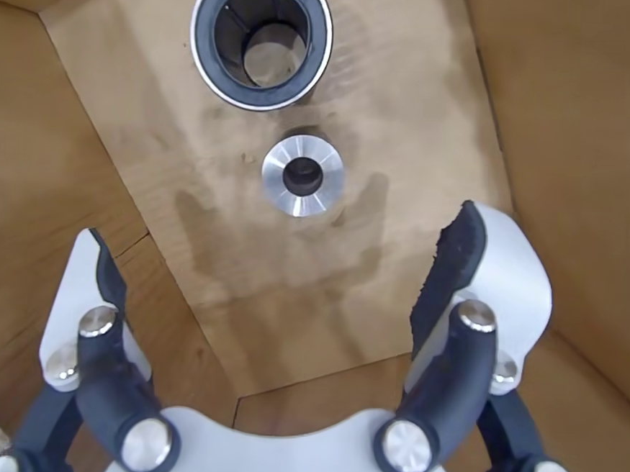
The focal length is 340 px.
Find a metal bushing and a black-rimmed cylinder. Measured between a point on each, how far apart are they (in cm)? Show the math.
Metal bushing: pixel (304, 175), depth ≈ 15.4 cm
Black-rimmed cylinder: pixel (263, 31), depth ≈ 17.9 cm
Difference in the image plane ≈ 8.1 cm
Depth difference = 17.9 - 15.4 = 2.5 cm
Total distance = sqrt(difference in the image plane^2 + depth difference^2) = sqrt(8.1^2 + 2.5^2) = 8.5 cm
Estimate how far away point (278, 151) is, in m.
0.149
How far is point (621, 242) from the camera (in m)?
0.122
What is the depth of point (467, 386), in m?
0.064
